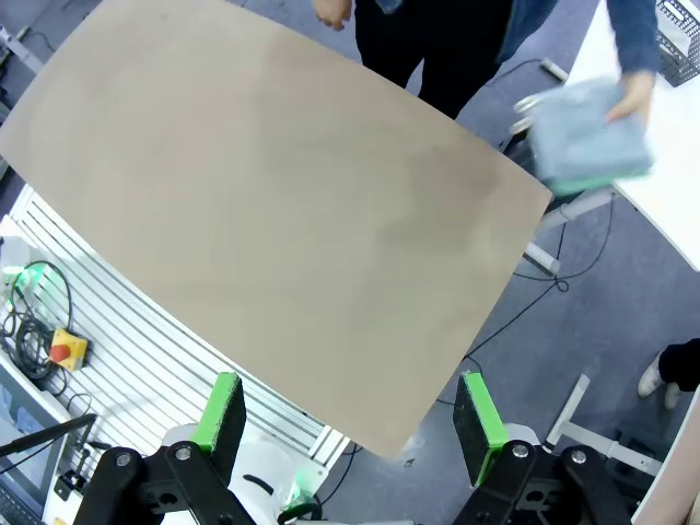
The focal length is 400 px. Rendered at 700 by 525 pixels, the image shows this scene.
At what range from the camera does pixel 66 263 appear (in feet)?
2.565

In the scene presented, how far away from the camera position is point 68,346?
2.307 ft

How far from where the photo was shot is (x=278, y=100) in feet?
2.315

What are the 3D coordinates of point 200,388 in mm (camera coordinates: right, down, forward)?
(-319, 251, 771)

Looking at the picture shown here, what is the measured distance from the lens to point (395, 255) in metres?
0.684

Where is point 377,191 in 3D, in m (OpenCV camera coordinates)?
(0.047, -0.138, 0.695)

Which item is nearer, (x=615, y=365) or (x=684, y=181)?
(x=684, y=181)

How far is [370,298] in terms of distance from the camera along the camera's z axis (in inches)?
26.54

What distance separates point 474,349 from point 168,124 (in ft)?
4.563

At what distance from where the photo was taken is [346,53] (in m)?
1.675

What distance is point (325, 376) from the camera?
65.5 centimetres

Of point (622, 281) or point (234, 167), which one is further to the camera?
point (622, 281)

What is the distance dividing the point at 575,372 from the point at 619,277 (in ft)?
1.724

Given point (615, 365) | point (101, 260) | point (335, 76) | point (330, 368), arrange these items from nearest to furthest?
point (330, 368) < point (335, 76) < point (101, 260) < point (615, 365)

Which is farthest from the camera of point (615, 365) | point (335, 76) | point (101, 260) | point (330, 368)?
point (615, 365)

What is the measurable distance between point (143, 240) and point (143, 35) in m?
0.498

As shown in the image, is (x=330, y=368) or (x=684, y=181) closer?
(x=330, y=368)

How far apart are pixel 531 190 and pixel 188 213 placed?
653 millimetres

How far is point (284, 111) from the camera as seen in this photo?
703 mm

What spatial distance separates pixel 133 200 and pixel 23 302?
454mm

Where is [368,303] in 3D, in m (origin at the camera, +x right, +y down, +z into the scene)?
(0.028, 0.057, 0.673)

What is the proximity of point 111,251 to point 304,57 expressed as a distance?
53.8 cm

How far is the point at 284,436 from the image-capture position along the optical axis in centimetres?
76.8
